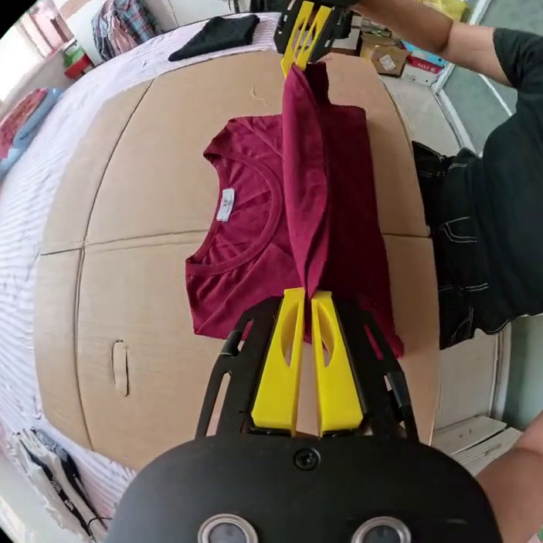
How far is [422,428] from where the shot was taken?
39.8 centimetres

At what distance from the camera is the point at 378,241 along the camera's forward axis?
1.670 feet

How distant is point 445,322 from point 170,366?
86.1cm

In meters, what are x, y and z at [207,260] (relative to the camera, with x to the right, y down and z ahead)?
(-0.167, -0.030, 0.557)

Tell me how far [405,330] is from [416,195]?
0.40 metres

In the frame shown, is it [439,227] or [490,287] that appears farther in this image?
[439,227]

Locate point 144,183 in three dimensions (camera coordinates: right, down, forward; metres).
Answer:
(-0.449, -0.310, 0.666)

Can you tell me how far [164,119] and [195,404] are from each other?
1047 mm

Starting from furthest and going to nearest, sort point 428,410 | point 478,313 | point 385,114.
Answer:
point 385,114, point 478,313, point 428,410

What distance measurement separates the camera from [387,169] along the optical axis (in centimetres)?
56.5

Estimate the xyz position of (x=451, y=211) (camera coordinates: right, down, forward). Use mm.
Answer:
(610, -226, 573)

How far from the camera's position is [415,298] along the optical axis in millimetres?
479

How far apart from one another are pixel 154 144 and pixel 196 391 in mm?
869

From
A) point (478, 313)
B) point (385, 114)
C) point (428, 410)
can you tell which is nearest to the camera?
point (428, 410)

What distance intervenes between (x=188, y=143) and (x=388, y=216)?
69.8 cm

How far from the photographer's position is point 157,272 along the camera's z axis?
0.58m

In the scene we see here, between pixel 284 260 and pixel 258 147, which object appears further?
pixel 258 147

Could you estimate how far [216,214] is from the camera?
57.7 centimetres

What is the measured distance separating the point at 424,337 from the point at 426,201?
49.1 cm

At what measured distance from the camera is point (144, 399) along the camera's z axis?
0.52 m

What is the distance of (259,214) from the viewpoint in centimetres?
55.9

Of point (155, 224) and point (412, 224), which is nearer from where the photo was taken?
point (412, 224)

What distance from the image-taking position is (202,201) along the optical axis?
600mm
